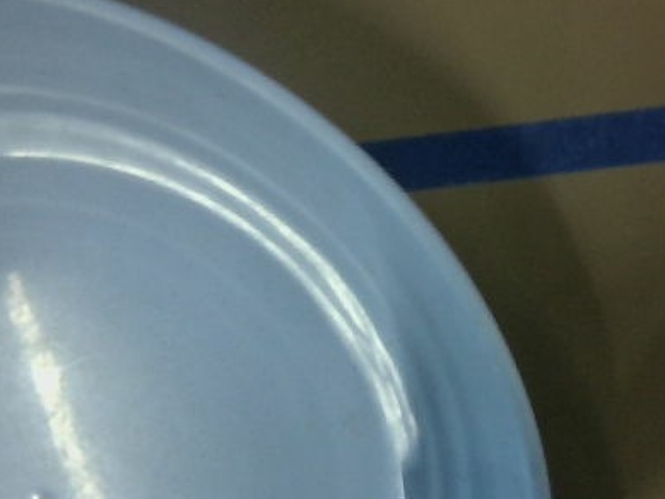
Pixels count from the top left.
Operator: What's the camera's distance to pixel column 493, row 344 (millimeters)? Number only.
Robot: 130
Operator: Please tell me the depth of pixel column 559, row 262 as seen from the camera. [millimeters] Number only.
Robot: 142
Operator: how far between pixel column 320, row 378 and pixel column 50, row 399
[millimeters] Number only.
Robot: 53
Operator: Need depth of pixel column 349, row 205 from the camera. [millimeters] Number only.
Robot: 134
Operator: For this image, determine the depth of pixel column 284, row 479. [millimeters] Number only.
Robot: 157
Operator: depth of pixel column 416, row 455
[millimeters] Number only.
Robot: 150
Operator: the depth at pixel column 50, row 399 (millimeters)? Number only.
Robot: 160
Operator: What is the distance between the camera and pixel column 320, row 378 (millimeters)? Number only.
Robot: 152
